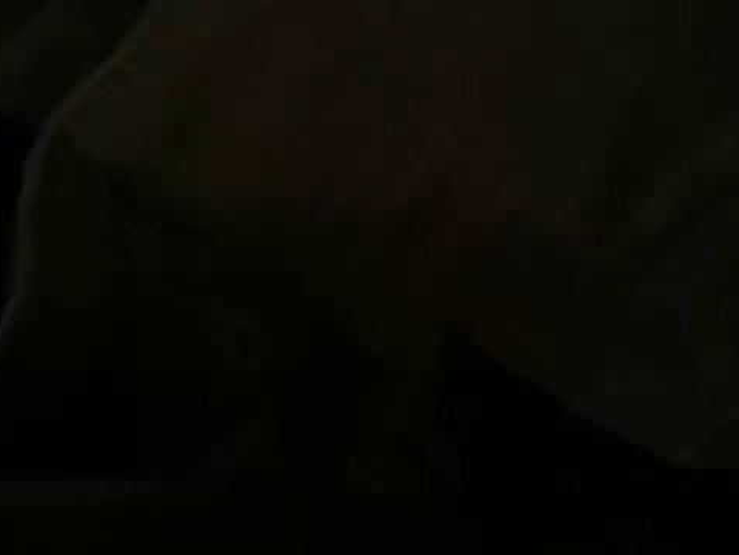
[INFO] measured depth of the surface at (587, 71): 11 cm
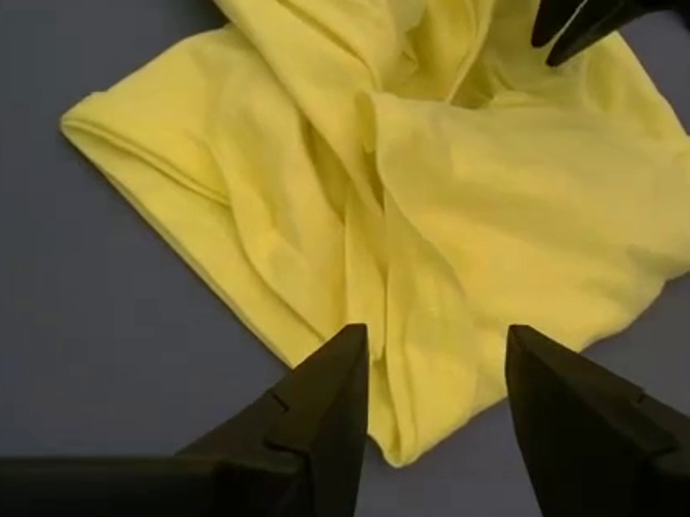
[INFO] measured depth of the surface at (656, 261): 26 cm
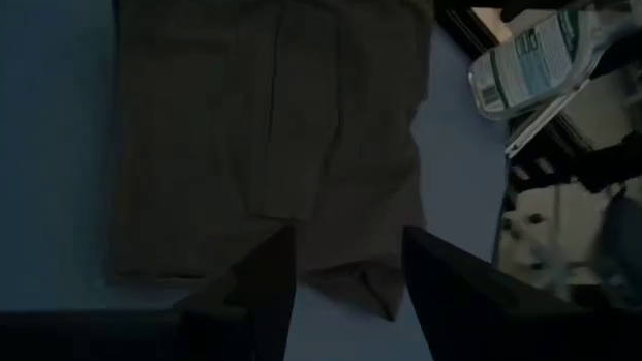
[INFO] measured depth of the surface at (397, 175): 27 cm
